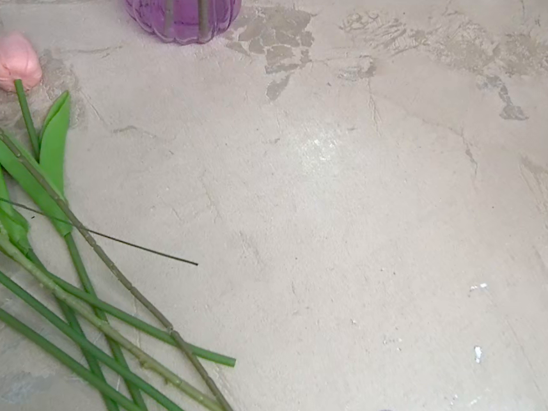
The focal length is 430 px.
Of the two, the spot at (394, 300) and the spot at (197, 401), which is closest to the camera?
the spot at (197, 401)
Depth-wise, the spot at (522, 225) or the spot at (142, 283): which comes first?
the spot at (142, 283)
The spot at (197, 401) from the spot at (178, 73), distance in inches?
around 9.7 in
The spot at (178, 73) further away than the spot at (395, 303)? (yes/no)
yes
